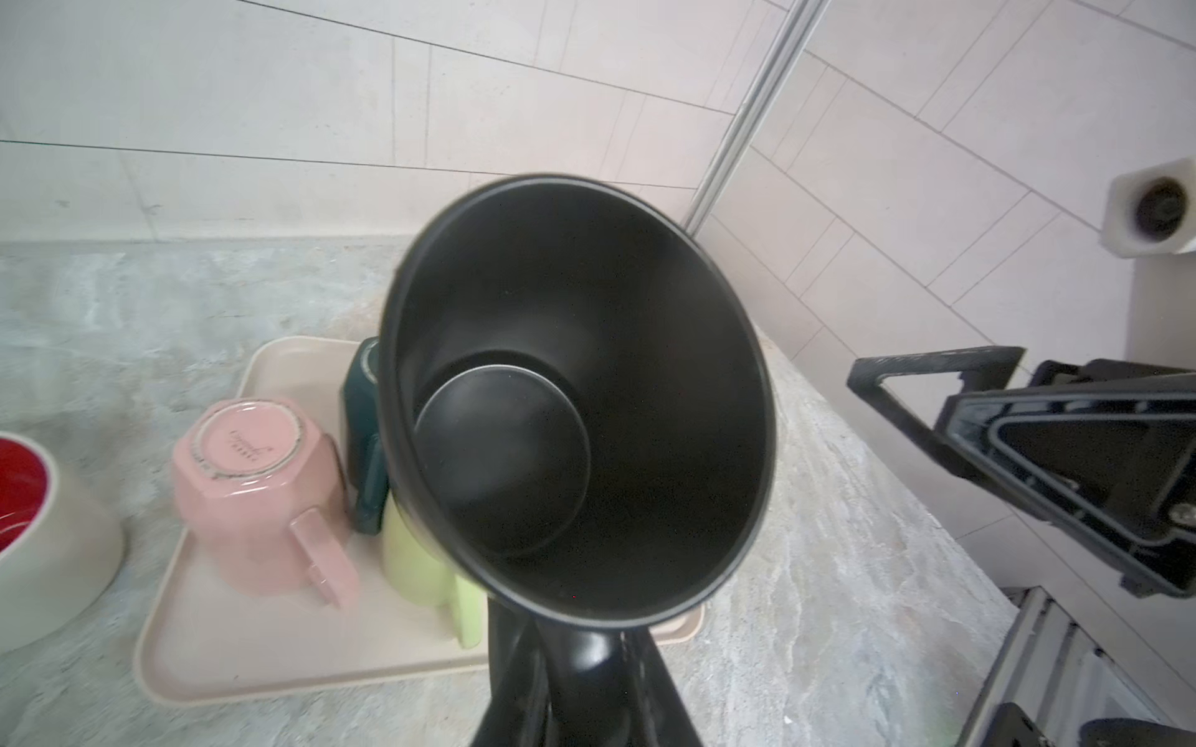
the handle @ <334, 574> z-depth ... 243 mm
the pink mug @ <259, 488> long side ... 123 mm
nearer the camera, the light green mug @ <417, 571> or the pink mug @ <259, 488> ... the pink mug
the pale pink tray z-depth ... 253 mm
